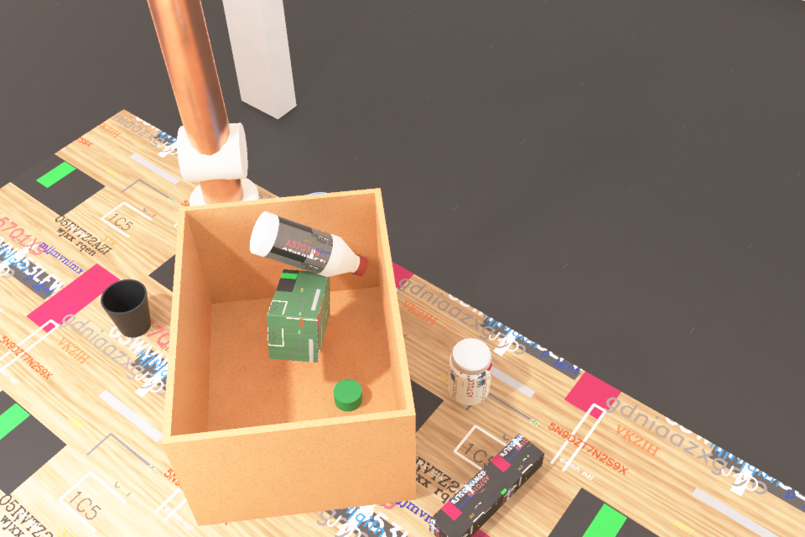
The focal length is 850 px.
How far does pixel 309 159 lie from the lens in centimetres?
279.5

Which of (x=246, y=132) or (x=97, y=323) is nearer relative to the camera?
(x=97, y=323)

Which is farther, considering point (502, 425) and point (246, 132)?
point (246, 132)

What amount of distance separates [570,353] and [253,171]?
1.183 m

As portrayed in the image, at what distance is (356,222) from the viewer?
4.331ft

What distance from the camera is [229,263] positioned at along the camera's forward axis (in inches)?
53.28

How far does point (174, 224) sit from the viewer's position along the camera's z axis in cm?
154.9

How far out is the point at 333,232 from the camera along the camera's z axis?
1.329m

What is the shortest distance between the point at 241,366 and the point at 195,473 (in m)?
0.295

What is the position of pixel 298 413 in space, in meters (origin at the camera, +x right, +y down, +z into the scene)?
(-0.156, 0.217, 1.277)

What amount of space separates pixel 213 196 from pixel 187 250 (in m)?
0.275

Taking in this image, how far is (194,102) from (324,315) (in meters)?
0.400

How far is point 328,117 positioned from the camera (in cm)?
294.2

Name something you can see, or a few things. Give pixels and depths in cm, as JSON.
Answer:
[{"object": "cup", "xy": [125, 301], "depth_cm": 138.5}, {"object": "cylinder", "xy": [348, 395], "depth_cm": 126.9}]

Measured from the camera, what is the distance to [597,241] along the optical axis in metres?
2.535

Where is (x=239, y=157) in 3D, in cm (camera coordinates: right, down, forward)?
(-27.3, -18.6, 142.7)

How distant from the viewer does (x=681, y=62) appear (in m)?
3.125

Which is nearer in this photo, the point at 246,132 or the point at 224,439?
the point at 224,439
